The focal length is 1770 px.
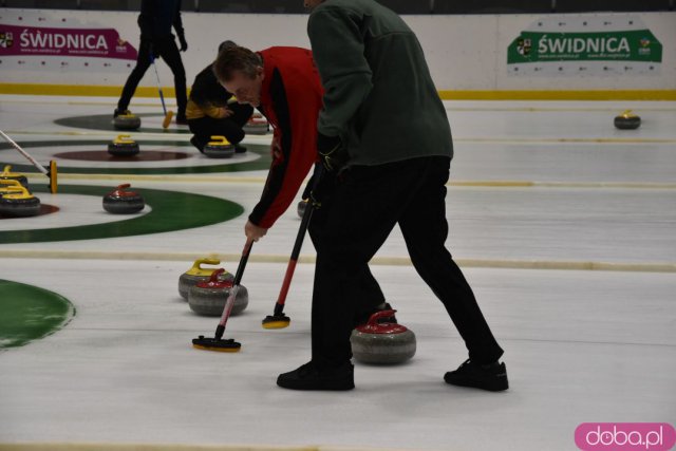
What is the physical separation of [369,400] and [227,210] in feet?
19.5

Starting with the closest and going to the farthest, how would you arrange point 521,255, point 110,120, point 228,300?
point 228,300, point 521,255, point 110,120

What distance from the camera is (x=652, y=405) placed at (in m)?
5.19

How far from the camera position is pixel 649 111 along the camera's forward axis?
24.4 meters

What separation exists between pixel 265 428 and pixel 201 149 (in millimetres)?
11046

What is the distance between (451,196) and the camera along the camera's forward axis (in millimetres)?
12438

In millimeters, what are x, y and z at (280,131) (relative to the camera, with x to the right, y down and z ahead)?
(-181, -295, 5548)

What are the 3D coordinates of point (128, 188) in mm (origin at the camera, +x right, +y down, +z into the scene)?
(-1293, -228, 10901)

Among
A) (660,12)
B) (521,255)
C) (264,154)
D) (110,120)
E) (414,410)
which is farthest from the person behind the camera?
(660,12)

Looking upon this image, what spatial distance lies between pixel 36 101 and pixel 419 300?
1850cm

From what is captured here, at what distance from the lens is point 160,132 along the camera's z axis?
63.3 ft

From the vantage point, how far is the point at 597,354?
6.10 metres

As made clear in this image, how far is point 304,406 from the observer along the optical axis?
5.16 meters

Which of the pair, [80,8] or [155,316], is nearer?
[155,316]

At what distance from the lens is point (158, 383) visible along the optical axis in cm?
549

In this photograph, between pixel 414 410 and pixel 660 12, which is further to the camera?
pixel 660 12

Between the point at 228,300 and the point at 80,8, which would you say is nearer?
the point at 228,300

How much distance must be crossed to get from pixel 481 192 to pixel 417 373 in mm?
7058

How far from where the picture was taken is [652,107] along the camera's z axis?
25.5 metres

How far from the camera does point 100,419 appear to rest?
490 cm

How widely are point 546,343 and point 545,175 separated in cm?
798

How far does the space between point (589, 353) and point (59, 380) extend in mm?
1849

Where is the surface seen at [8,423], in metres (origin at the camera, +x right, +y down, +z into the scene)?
(-0.90, 0.54, 4.82)
